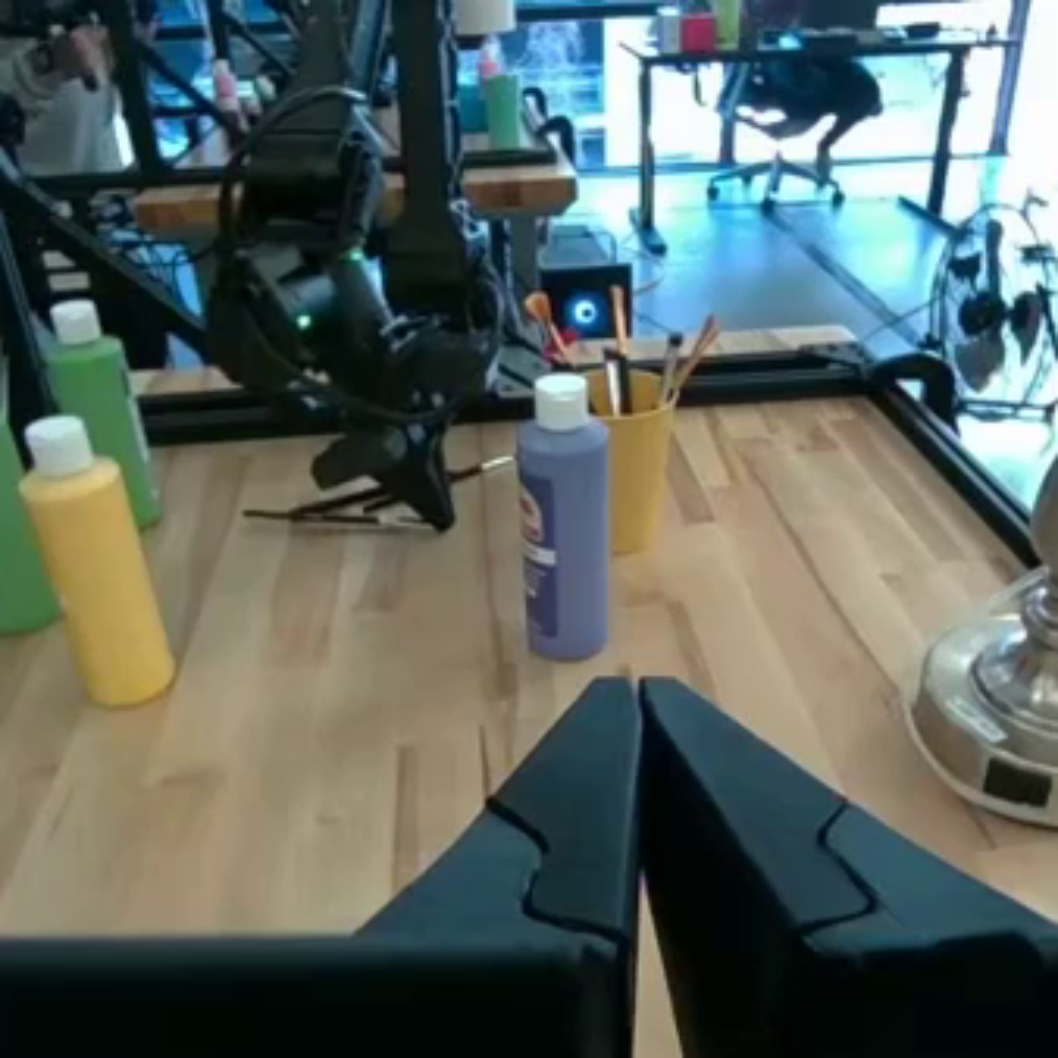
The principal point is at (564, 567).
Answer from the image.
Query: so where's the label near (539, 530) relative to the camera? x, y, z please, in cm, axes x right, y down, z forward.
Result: [-0.9, -1.7, 55.6]
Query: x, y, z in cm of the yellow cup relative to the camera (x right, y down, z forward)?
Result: [5.4, -8.4, 63.9]
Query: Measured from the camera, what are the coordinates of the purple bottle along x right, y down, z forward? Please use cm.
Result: [0.1, -6.1, 52.7]
